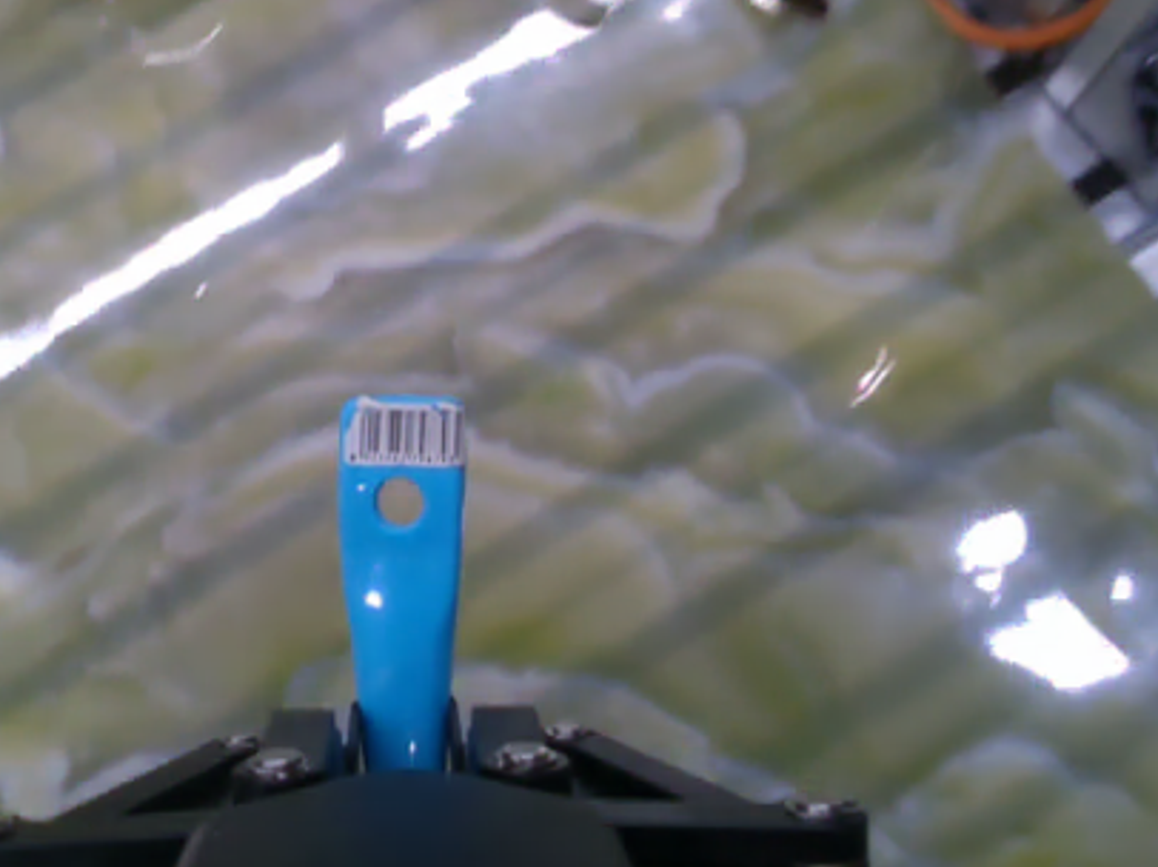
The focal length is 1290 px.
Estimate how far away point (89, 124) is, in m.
0.395
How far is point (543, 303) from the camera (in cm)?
36.7
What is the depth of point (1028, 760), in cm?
32.4
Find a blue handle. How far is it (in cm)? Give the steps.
Pixel: (403, 429)
Opposite edges: (343, 583), (457, 583)
Size in pixels = 457 − 343 = 114 px
Actual size ≈ 1.4 cm
Depth = focal length × actual size / size in pixels = 1290 × 1.4 / 114 = 15.8 cm
